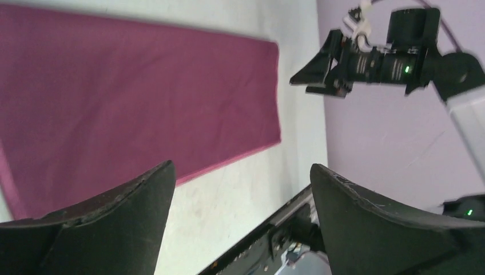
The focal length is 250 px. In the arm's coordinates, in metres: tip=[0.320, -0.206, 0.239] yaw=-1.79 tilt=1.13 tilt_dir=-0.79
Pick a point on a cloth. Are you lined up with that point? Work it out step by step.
Cloth: pixel (130, 94)
Spot straight below the gripper: (102, 151)
Offset right in the picture: about 0.036 m
Offset up in the picture: about 0.074 m
Picture right, in the arm's axes = (cos(yaw), sin(yaw)) = (cos(-1.79), sin(-1.79)) = (-0.217, -0.976)
Picture up, in the arm's axes = (-sin(yaw), cos(yaw)) = (0.976, -0.217)
Move = offset right * picture right + offset up * picture up = 0.036 * (-0.217, -0.976) + 0.074 * (0.976, -0.217) = (0.064, -0.051) m
New position = tip + move = (0.320, -0.206) + (0.064, -0.051) = (0.384, -0.257) m
Length of the move = sqrt(0.064^2 + (-0.051)^2) = 0.082 m
Lined up (within 0.02 m)? 0.082 >= 0.02, so no
